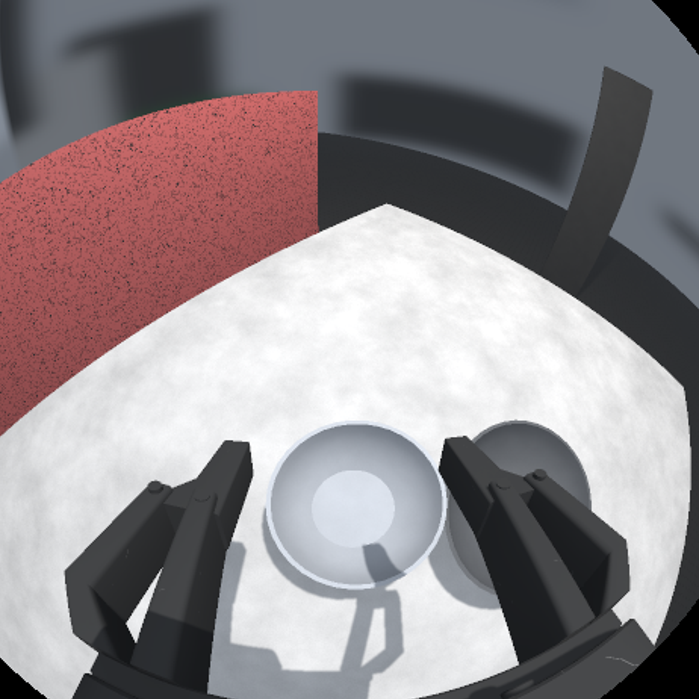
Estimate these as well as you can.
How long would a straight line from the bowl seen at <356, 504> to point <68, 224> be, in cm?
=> 52.7 centimetres
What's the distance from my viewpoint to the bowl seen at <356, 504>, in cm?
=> 18.9 centimetres
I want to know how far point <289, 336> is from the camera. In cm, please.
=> 29.0 centimetres
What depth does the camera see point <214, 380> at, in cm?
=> 24.8 centimetres
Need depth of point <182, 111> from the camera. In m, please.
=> 0.292 metres
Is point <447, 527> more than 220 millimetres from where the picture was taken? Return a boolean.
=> false
